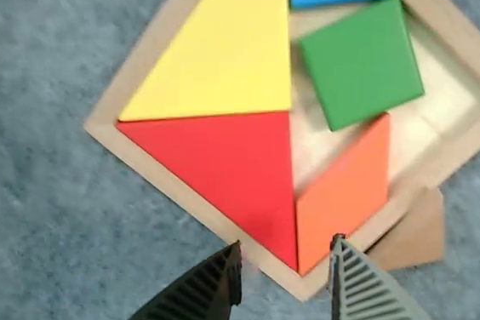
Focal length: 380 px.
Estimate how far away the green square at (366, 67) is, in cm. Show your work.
Actual size ~ 3.5 cm
Edges: (347, 17), (383, 112)
Apparent size = sqrt((383 - 347)**2 + (112 - 17)**2) = 102 px
Distance from the camera = focal length * actual size / apparent size = 380 * 3.5 / 102 = 13.0 cm
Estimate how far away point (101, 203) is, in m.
0.177
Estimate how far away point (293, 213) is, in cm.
15.7
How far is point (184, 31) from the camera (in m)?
0.139
